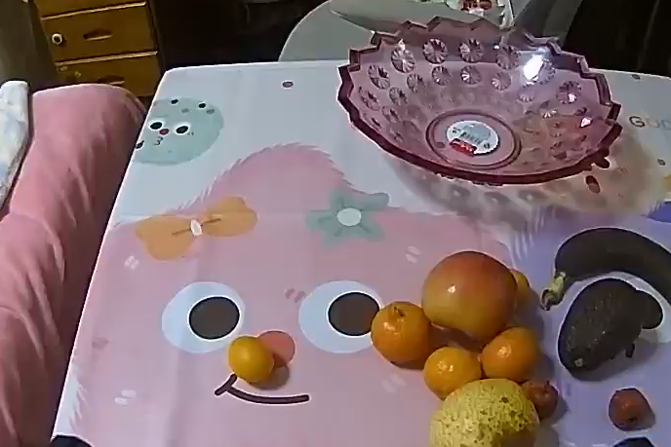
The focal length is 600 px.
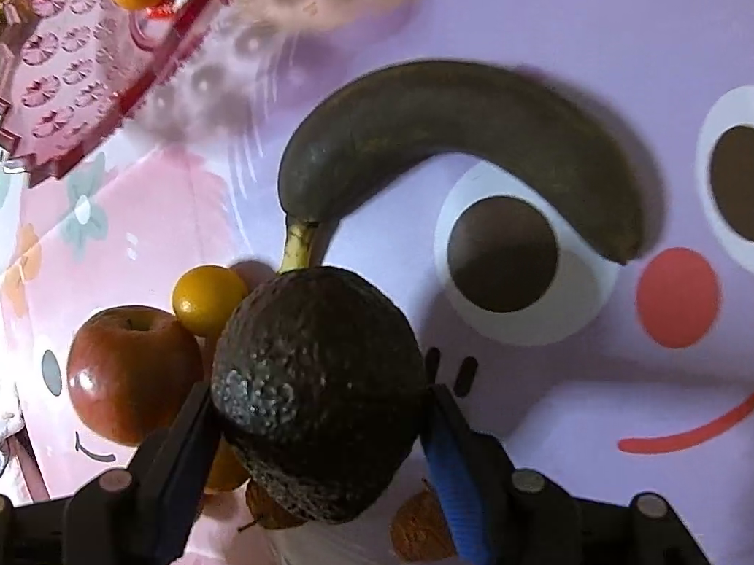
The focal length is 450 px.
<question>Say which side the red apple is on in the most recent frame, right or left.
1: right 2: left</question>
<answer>2</answer>
